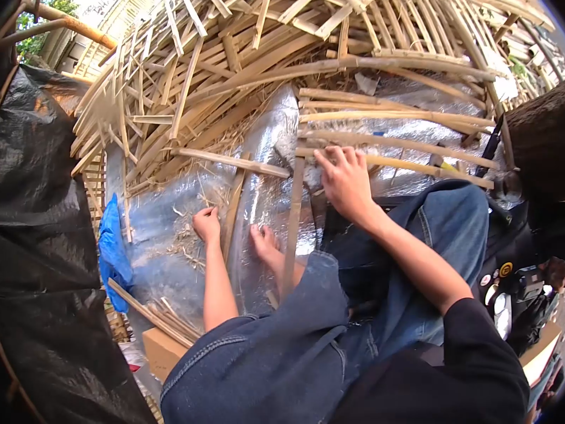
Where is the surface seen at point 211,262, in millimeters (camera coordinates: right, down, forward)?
(-163, 117, 472)

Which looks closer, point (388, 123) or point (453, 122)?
point (453, 122)

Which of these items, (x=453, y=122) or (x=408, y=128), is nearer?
(x=453, y=122)

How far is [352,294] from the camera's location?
46.8 cm

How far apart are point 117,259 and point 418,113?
1.145 metres

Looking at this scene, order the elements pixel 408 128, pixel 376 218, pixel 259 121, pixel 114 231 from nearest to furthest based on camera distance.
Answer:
pixel 376 218
pixel 408 128
pixel 259 121
pixel 114 231

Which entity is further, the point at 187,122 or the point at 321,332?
the point at 187,122

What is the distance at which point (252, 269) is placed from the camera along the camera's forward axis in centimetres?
57.8

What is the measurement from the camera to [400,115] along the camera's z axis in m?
0.399

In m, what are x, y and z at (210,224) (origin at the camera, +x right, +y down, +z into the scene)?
(-0.189, 0.032, 0.545)

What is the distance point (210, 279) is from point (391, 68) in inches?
25.06

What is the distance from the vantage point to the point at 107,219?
75.6cm

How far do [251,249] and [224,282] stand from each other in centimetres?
13.9

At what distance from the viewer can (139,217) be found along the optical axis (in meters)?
0.792

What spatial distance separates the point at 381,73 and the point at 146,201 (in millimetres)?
973

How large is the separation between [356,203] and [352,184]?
1.33 inches

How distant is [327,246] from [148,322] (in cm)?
90.4

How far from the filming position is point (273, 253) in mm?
504

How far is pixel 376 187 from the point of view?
48.8 cm

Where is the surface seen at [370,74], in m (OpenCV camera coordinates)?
(0.265, -0.408, 0.510)

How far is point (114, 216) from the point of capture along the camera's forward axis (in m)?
0.800

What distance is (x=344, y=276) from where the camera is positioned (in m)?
0.437

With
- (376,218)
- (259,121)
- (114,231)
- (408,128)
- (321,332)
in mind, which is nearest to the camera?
(321,332)
